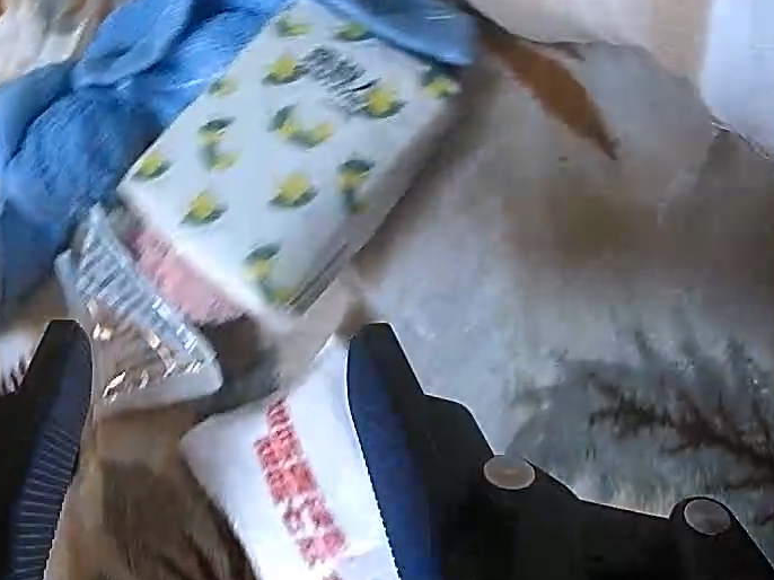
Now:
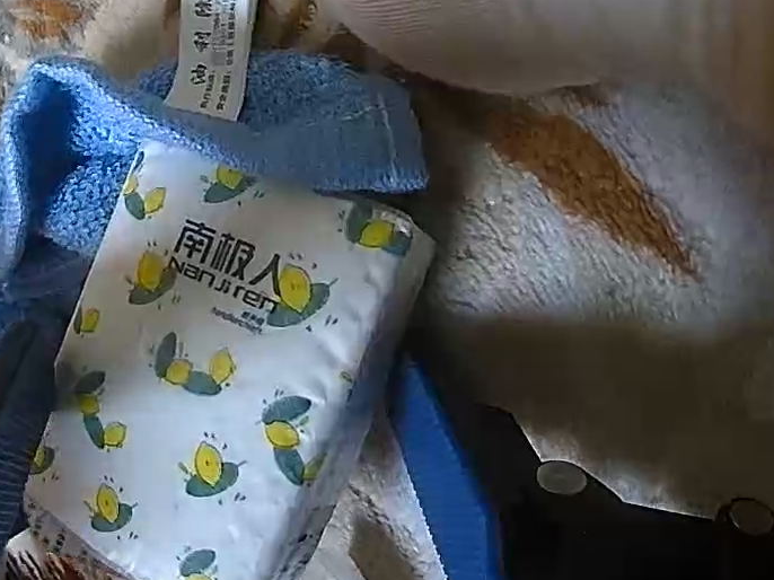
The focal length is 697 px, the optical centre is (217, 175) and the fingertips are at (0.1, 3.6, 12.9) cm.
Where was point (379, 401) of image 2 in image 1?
[404, 192]
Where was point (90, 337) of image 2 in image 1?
[225, 98]
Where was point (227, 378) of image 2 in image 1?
[323, 139]
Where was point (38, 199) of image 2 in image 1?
[187, 24]
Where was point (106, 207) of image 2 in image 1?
[239, 39]
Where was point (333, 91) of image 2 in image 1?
[428, 5]
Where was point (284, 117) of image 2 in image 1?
[393, 10]
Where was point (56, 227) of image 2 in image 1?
[189, 48]
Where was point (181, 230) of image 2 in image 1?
[313, 50]
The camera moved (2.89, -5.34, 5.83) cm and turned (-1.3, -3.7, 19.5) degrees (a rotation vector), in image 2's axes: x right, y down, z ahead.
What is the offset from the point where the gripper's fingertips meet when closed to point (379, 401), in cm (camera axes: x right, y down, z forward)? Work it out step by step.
Match in image 1: (404, 192)
Lens distortion: large, but it has little effect on this depth
Without the rotation = (404, 192) rotated by (1.3, 3.7, -19.5) degrees = (445, 104)
Disparity in y = 104 − 401 = -297 px
Pixels from centre = 104 − 175 = -71 px
Depth = (focal length × move down − pixels from centre × move ahead) ÷ disparity = (697 × (-5.34) − (-71) × 5.83) ÷ (-297) = (-3721.98 − (-413.93)) ÷ (-297) = -3308.05 ÷ (-297) = 11.1 cm
Right of the camera ≈ 2.7 cm
Down from the camera ≈ 3.8 cm
From the fingertips = (right, down, depth) − fingertips = (2.7, 3.8, 11.1) − (0.1, 3.6, 12.9) = (2.6, 0.2, -1.8) cm
Would the fingertips close on that exact spot? maybe
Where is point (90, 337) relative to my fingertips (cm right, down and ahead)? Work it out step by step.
Match in image 1: (225, 98)
Lens distortion: small
Without the rotation = (225, 98) rotated by (1.3, 3.7, -19.5) degrees = (240, 76)
Disparity in y = 76 − 337 = -261 px
Pixels from centre = 76 − 175 = -99 px
Depth = (focal length × move down − pixels from centre × move ahead) ÷ disparity = (697 × (-5.34) − (-99) × 5.83) ÷ (-261) = (-3721.98 − (-577.17)) ÷ (-261) = -3144.81 ÷ (-261) = 12.0 cm
Right of the camera = (x − centre x) × depth ÷ focal length = (90 − 217) × 12.0 ÷ 697 = -2.2 cm
Down from the camera = (y − centre y) × depth ÷ focal length = (337 − 175) × 12.0 ÷ 697 = 2.8 cm
From the fingertips = (right, down, depth) − fingertips = (-2.2, 2.8, 12.0) − (0.1, 3.6, 12.9) = (-2.3, -0.8, -0.9) cm
Would the fingertips close on that exact spot? maybe
